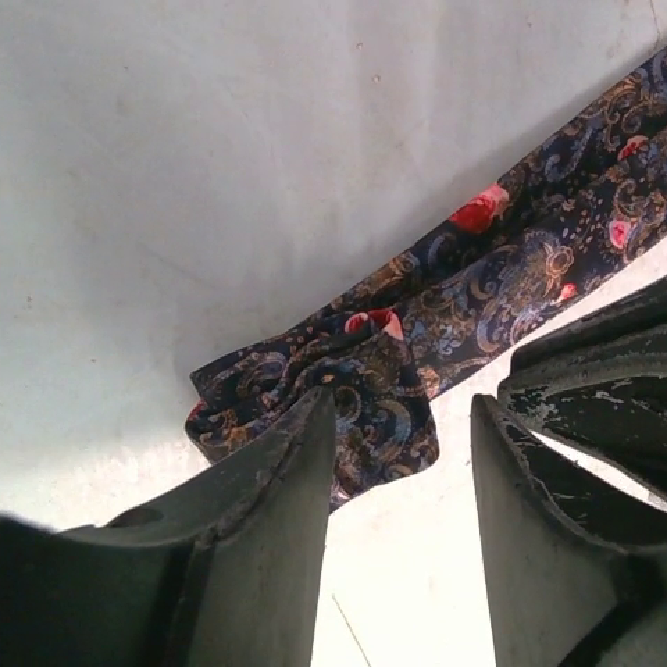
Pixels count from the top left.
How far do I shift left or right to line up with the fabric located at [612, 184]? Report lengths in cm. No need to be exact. Right 6 cm.
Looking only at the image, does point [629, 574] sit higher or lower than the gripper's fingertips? Lower.
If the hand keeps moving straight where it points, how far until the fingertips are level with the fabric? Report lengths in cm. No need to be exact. Around 6 cm.
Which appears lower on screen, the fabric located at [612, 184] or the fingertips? The fingertips.
